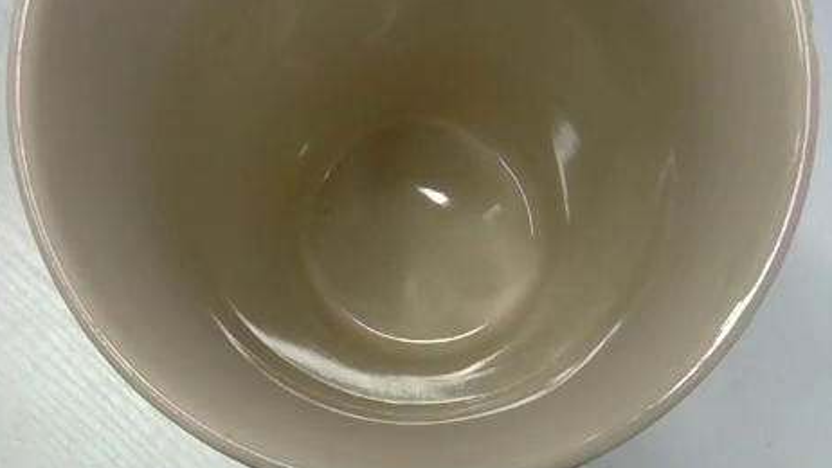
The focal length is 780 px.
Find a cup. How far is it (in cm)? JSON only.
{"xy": [411, 134], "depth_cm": 16.7}
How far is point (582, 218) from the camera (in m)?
0.147
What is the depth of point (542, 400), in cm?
10.3
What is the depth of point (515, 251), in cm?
16.8
